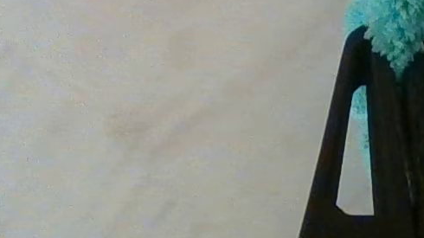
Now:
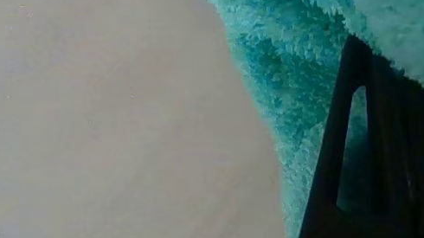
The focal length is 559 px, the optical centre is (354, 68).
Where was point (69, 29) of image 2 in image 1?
[301, 49]
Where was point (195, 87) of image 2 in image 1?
hidden
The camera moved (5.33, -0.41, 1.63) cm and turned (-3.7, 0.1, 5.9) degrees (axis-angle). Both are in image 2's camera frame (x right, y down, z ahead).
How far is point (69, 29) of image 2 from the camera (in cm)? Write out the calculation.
Match in image 1: (301, 49)
Lens distortion: small
Without the rotation = (301, 49) rotated by (3.7, -0.1, -5.9) degrees = (296, 18)
Parallax in x = 296 − 69 = 227 px
Pixels from centre = 296 − 354 = -58 px
Depth = (focal length × move right − pixels from centre × move ahead) / parallax = (559 × 5.33 − (-58) × 1.63) / 227 = (2979.47 − (-94.54)) / 227 = 3074.01 / 227 = 13.5 cm
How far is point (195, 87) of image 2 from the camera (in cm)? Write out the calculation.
Match in image 1: hidden, so can't triangulate
Depth ≈ 13.1 cm
